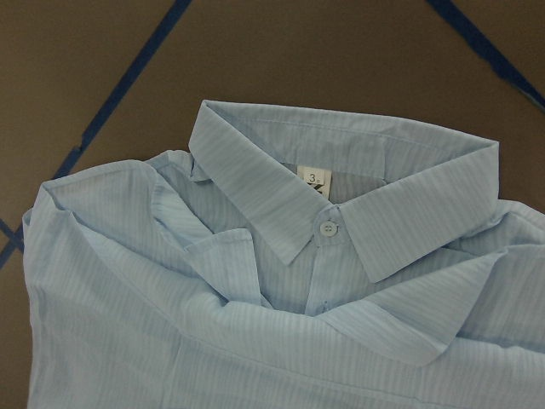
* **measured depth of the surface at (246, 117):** 28.3 cm.
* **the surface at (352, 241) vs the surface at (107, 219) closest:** The surface at (352, 241).
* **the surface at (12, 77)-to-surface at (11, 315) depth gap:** 6.1 cm.
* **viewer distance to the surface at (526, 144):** 24.3 cm.
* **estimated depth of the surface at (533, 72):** 23.5 cm.
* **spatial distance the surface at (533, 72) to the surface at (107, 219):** 32.5 cm.
